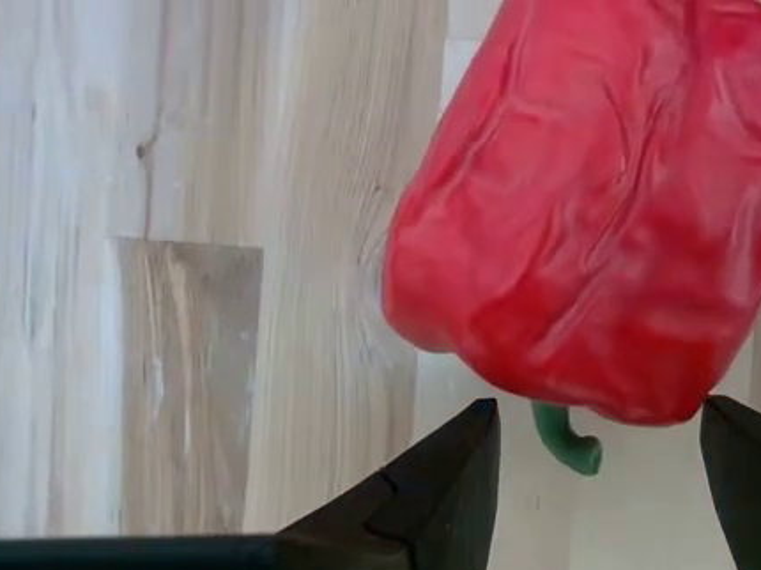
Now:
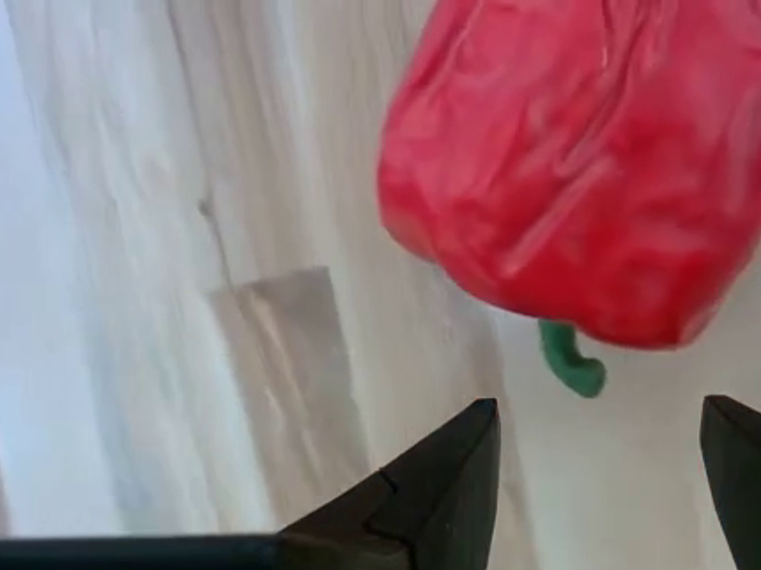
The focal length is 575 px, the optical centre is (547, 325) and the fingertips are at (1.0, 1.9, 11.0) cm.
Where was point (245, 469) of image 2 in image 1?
[103, 431]
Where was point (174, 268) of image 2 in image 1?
[85, 202]
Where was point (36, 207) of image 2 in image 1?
out of view
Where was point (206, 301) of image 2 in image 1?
[112, 245]
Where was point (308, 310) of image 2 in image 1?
[228, 287]
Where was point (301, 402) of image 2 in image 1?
[190, 378]
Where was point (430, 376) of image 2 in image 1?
[340, 388]
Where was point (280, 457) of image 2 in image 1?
[148, 428]
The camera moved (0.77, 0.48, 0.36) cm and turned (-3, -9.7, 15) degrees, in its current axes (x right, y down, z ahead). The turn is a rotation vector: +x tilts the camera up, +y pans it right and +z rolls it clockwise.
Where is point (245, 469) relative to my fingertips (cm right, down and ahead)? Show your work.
In image 1: (103, 431)
Lens distortion: small
Without the rotation = (103, 431) rotated by (3, 9.7, -15) degrees = (277, 478)
Disparity in x = 277 - 245 = 32 px
Pixels from centre = 277 - 547 = -270 px
Depth = (focal length * move right - pixels from centre * move ahead) / disparity = (575 * 0.77 - (-270) * 0.36) / 32 = (442.75 - (-97.2)) / 32 = 539.95 / 32 = 16.9 cm
Right of the camera = (x - centre x) * depth / focal length = (245 - 547) * 16.9 / 575 = -8.9 cm
Down from the camera = (y - centre y) * depth / focal length = (469 - 325) * 16.9 / 575 = 4.2 cm
From the fingertips = (right, down, depth) - fingertips = (-8.9, 4.2, 16.9) - (1.0, 1.9, 11.0) = (-9.9, 2.3, 5.9) cm
Is that point where the fingertips would close? no
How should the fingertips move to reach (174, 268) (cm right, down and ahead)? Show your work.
In image 1: (85, 202)
Lens distortion: small
Without the rotation = (85, 202) rotated by (3, 9.7, -15) degrees = (207, 286)
Disparity in x = 207 - 174 = 33 px
Pixels from centre = 207 - 547 = -340 px
Depth = (focal length * move right - pixels from centre * move ahead) / disparity = (575 * 0.77 - (-340) * 0.36) / 33 = (442.75 - (-122.4)) / 33 = 565.15 / 33 = 17.1 cm
Right of the camera = (x - centre x) * depth / focal length = (174 - 547) * 17.1 / 575 = -11.1 cm
Down from the camera = (y - centre y) * depth / focal length = (268 - 325) * 17.1 / 575 = -1.7 cm
From the fingertips = (right, down, depth) - fingertips = (-11.1, -1.7, 17.1) - (1.0, 1.9, 11.0) = (-12.1, -3.6, 6.1) cm
Is that point where the fingertips would close? no
